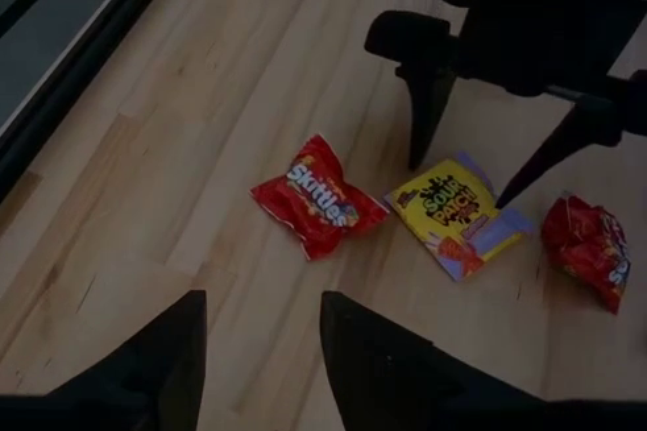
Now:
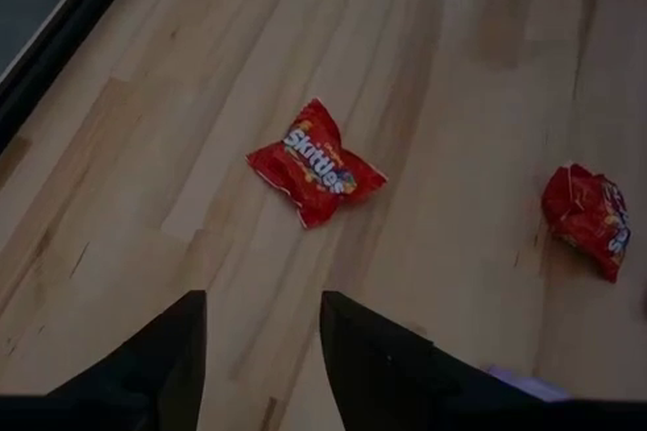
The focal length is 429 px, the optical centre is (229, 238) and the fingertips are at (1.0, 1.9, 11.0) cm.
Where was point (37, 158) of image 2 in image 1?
[46, 194]
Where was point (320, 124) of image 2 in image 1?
[322, 159]
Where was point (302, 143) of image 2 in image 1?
[305, 177]
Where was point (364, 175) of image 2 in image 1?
[366, 209]
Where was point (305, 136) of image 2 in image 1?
[307, 171]
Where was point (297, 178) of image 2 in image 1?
[300, 212]
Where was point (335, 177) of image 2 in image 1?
[337, 210]
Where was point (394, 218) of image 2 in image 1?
[397, 252]
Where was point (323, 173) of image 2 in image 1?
[326, 207]
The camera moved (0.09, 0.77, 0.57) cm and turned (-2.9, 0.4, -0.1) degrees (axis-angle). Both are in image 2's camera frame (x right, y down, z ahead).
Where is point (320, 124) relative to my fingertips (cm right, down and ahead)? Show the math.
Match in image 1: (322, 159)
Lens distortion: small
Without the rotation = (322, 159) rotated by (2.9, -0.4, 0.1) degrees = (320, 137)
Parallax in y = 137 - 124 = 13 px
Pixels from centre = 137 - 238 = -101 px
Depth = (focal length · move down - pixels from centre · move ahead) / parallax = (429 · 0.77 - (-101) · 0.57) / 13 = (330.33 - (-57.57)) / 13 = 387.9 / 13 = 29.8 cm
Right of the camera = (x - centre x) · depth / focal length = (320 - 229) · 29.8 / 429 = 6.3 cm
Down from the camera = (y - centre y) · depth / focal length = (124 - 238) · 29.8 / 429 = -7.9 cm
Offset = (right, down, depth) - fingertips = (6.3, -7.9, 29.8) - (1.0, 1.9, 11.0) = (5.3, -9.8, 18.8) cm
Would the fingertips close on that exact spot? no
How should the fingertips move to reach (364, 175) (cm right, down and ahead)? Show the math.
Match in image 1: (366, 209)
Lens distortion: small
Without the rotation = (366, 209) rotated by (2.9, -0.4, 0.1) degrees = (363, 187)
Parallax in y = 187 - 175 = 12 px
Pixels from centre = 187 - 238 = -51 px
Depth = (focal length · move down - pixels from centre · move ahead) / parallax = (429 · 0.77 - (-51) · 0.57) / 12 = (330.33 - (-29.07)) / 12 = 359.4 / 12 = 29.9 cm
Right of the camera = (x - centre x) · depth / focal length = (364 - 229) · 29.9 / 429 = 9.4 cm
Down from the camera = (y - centre y) · depth / focal length = (175 - 238) · 29.9 / 429 = -4.4 cm
Offset = (right, down, depth) - fingertips = (9.4, -4.4, 29.9) - (1.0, 1.9, 11.0) = (8.4, -6.3, 18.9) cm
Would the fingertips close on that exact spot? no
